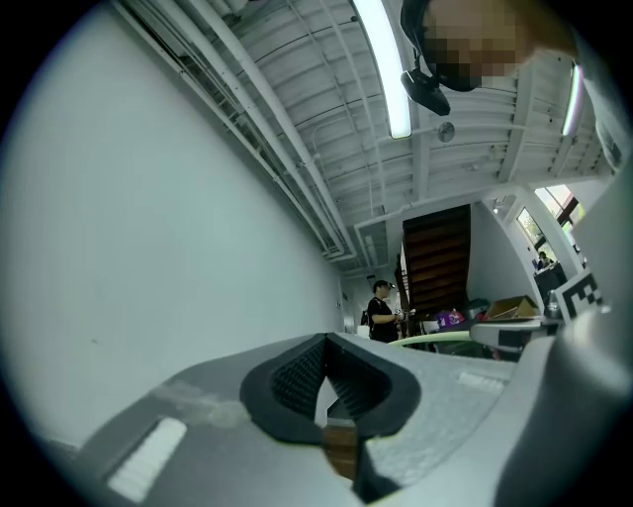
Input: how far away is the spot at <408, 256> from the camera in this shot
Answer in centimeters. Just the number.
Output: 233.6
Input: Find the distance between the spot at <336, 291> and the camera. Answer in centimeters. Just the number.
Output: 266.0
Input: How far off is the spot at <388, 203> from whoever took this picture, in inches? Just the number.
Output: 78.5
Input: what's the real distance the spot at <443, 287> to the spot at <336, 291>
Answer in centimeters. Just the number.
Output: 223.1
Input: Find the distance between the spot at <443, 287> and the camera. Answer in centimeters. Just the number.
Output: 250.8
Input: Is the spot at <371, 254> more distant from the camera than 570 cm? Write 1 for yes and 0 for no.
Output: 0
